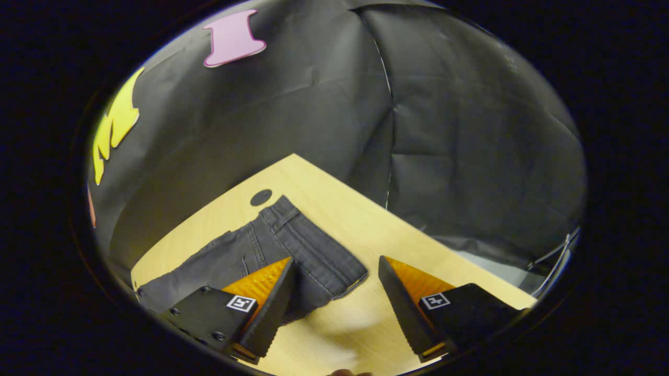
How far away does the wooden table at (355, 220) sit from the point where this was shot?
Answer:
roughly 194 millimetres
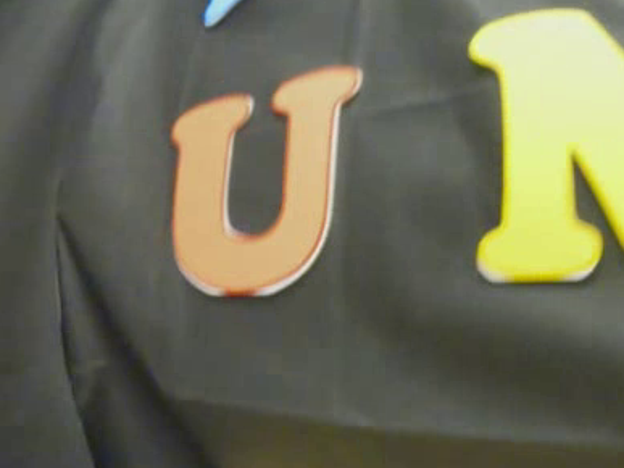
How far away does the spot at pixel (457, 459) sit from the point where this was shot?
Answer:
roughly 468 millimetres
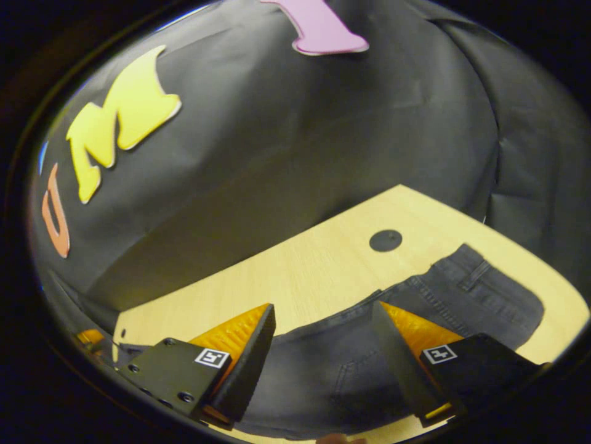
How far away does the counter at (320, 265) sit from the point where this was shot?
Answer:
roughly 300 millimetres
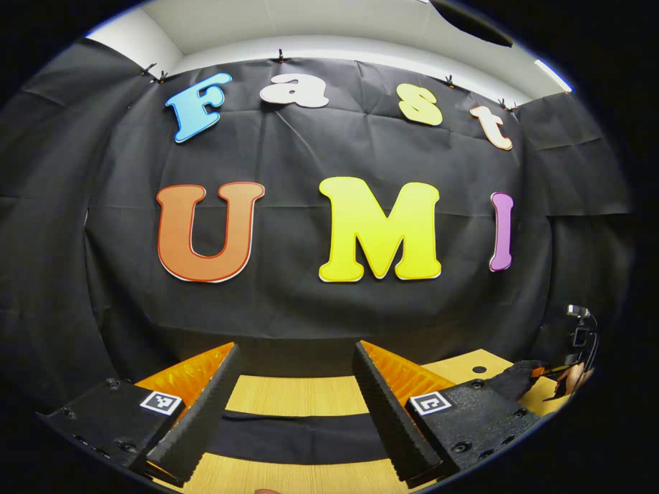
How far away does the spot at pixel (452, 369) sit from the point where this was shot?
Answer:
roughly 613 millimetres
